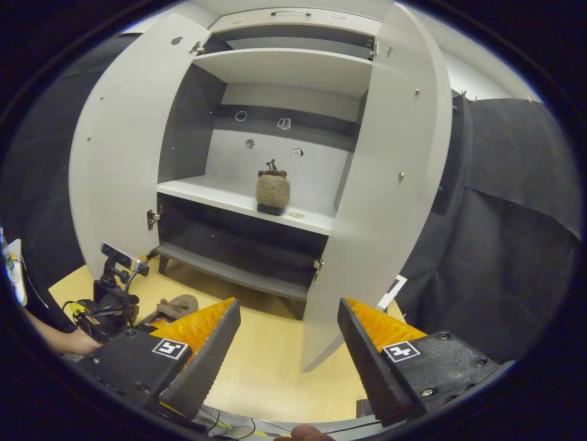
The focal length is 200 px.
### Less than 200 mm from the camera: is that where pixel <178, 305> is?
No.

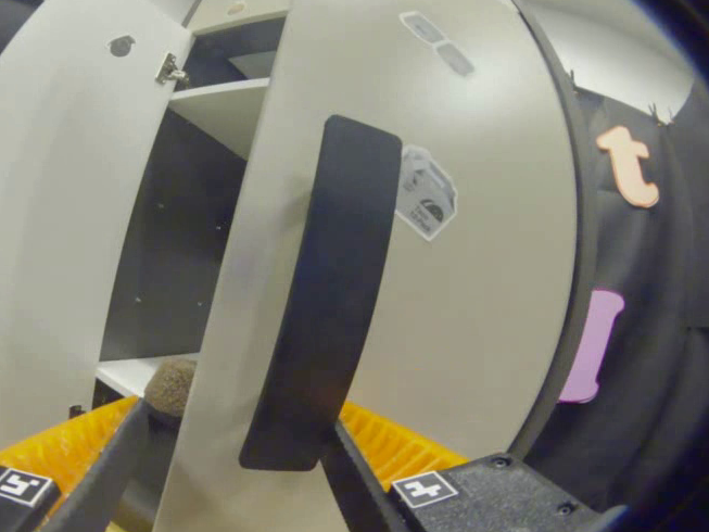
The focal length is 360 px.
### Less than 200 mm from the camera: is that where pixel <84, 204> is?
No.

